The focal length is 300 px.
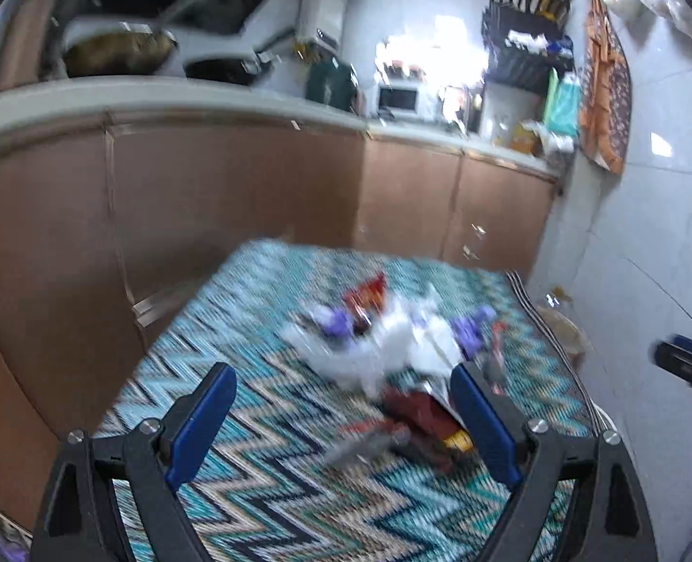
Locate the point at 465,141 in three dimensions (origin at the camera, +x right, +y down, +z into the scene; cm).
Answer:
(52.5, -61.2, 111.2)

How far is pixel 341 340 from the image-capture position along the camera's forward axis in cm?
34.6

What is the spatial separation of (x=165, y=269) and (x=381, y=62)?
1.888 meters

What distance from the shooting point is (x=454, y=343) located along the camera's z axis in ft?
1.119

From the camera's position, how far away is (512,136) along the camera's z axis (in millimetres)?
1406

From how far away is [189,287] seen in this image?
0.556 m

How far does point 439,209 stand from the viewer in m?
1.282

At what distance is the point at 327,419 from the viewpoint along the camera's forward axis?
0.261 meters

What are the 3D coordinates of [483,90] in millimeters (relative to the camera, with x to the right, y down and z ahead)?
(850, -1169, 1390)

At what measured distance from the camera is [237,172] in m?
0.594

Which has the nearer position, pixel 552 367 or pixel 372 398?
pixel 372 398

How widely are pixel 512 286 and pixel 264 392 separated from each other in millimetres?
534

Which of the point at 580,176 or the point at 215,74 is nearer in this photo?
the point at 215,74

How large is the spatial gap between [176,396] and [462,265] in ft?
4.371

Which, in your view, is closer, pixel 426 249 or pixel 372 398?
pixel 372 398

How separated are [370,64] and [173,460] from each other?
2143mm

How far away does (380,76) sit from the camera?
5.244 ft

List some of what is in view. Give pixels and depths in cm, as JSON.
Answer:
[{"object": "trash", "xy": [391, 353], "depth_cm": 29.6}, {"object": "zigzag cloth", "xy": [262, 478], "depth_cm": 19.5}]
